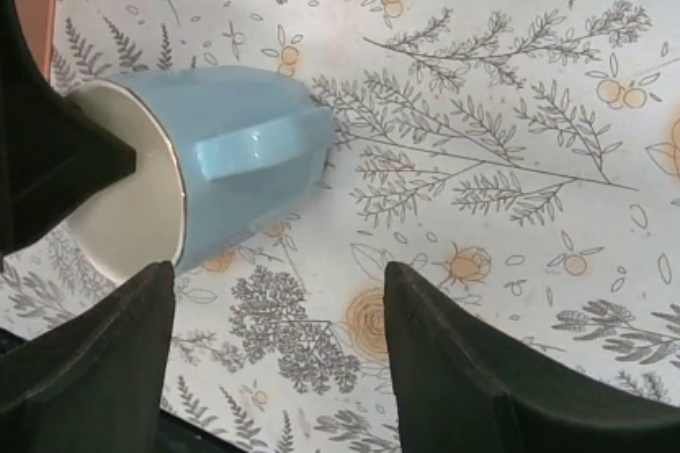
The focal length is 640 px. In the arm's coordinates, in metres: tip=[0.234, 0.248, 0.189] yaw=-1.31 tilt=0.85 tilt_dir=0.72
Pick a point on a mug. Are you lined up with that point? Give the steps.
Mug: pixel (226, 162)
Going straight down, the gripper lands at: (451, 188)
Offset right in the image ≈ -0.055 m
Offset up in the image ≈ 0.019 m
Image right, in the arm's axes = (cos(yaw), sin(yaw)) = (cos(-1.31), sin(-1.31)) = (0.258, -0.966)
Image up, in the arm's axes = (-sin(yaw), cos(yaw)) = (0.966, 0.258)
Move = offset right · image right + offset up · image up = -0.055 · (0.258, -0.966) + 0.019 · (0.966, 0.258) = (0.004, 0.058) m
Goal = tip + move = (0.234, 0.248) + (0.004, 0.058) = (0.238, 0.306) m
Distance to move = √(0.004² + 0.058²) = 0.058 m
Lined up (within 0.02 m)? 0.058 ≥ 0.02, so no
